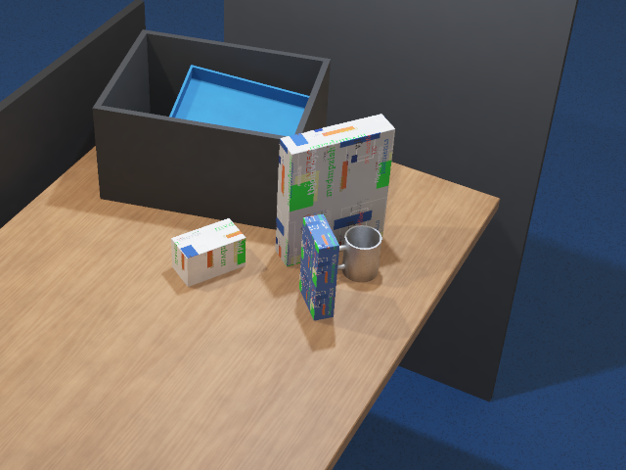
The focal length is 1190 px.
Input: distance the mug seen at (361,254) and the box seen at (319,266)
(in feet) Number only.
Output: 0.5
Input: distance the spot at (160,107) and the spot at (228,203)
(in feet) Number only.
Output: 1.2
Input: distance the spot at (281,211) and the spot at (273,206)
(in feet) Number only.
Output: 0.3
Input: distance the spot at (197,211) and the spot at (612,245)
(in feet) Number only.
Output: 6.0
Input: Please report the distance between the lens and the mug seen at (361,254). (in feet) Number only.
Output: 7.2
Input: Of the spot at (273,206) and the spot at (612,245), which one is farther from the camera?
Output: spot at (612,245)
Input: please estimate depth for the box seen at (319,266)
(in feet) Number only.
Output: 6.8
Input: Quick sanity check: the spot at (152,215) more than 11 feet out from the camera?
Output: nope
